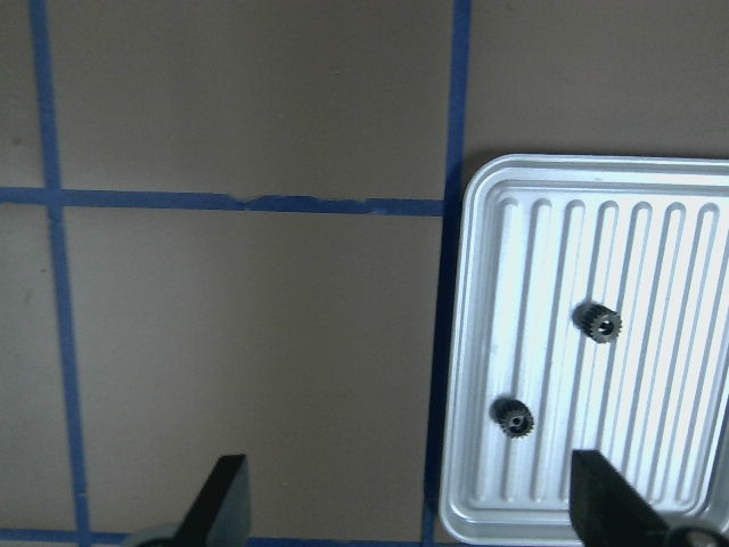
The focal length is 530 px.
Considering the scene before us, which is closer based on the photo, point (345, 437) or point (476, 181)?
point (476, 181)

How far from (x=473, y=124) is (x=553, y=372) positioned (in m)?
0.169

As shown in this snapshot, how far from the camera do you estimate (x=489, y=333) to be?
344mm

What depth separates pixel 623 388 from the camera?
1.161 feet

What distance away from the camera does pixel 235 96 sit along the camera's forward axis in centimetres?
30.9

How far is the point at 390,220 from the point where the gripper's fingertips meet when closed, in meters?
0.191

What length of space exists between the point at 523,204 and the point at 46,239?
29.5 centimetres

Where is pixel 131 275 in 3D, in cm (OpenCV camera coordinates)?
(-14.8, 0.1, 33.4)

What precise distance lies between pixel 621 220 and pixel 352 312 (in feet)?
0.579

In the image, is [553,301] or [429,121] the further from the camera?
[553,301]

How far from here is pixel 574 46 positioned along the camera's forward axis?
1.000 feet

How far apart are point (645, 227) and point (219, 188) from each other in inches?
10.35

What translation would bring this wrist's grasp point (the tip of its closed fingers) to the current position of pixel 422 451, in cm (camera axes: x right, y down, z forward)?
(2.6, 6.6, 20.6)

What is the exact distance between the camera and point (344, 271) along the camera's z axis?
33.6 cm

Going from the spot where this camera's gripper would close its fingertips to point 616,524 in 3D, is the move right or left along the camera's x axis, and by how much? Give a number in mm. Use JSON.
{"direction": "right", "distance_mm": 44}

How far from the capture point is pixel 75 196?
0.322m

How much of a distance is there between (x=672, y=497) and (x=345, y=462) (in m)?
0.234

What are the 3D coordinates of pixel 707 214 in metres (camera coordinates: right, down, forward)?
(0.210, -0.036, 0.325)

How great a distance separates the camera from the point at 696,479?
371 mm

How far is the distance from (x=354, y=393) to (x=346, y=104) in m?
0.186

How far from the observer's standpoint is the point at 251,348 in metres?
0.347

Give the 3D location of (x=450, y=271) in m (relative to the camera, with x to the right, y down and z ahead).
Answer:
(0.053, -0.001, 0.337)

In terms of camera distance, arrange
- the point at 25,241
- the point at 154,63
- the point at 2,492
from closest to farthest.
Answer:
the point at 154,63 → the point at 25,241 → the point at 2,492

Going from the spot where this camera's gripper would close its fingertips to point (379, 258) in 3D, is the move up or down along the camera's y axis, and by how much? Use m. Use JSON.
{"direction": "up", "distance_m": 0.067}

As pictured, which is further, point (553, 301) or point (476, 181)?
point (553, 301)

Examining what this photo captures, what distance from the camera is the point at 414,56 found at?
1.002 ft

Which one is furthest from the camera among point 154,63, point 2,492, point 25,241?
point 2,492
